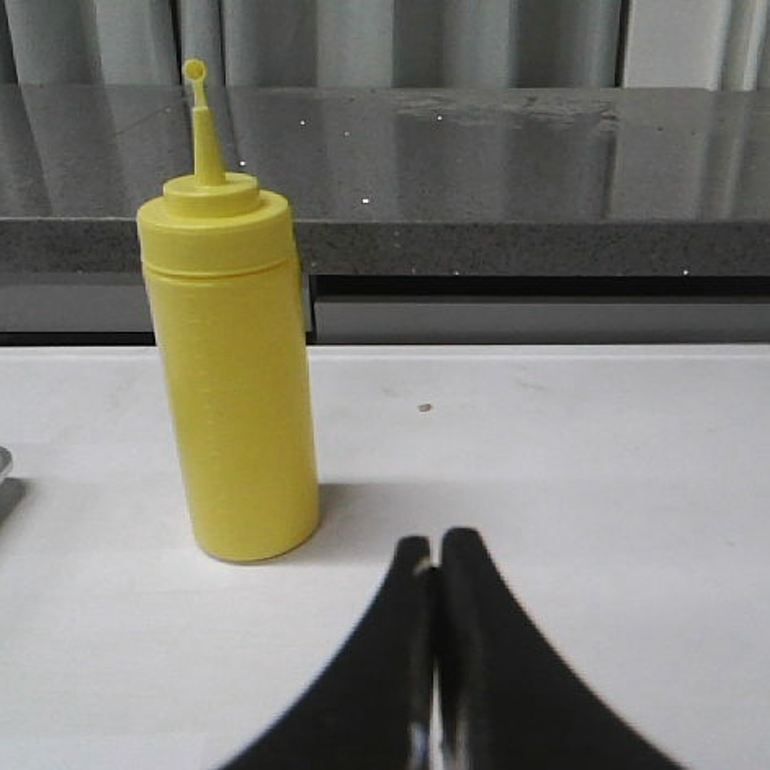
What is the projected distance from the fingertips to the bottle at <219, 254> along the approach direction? 0.207 metres
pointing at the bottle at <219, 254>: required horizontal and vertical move 0.088 metres left / 0.005 metres up
